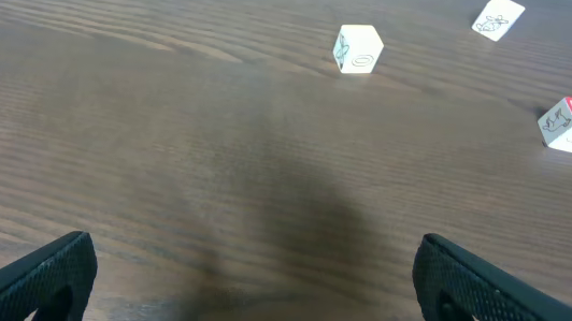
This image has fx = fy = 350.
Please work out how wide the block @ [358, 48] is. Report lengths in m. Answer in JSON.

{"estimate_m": 0.042}

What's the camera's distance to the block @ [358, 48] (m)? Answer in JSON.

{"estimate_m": 0.293}

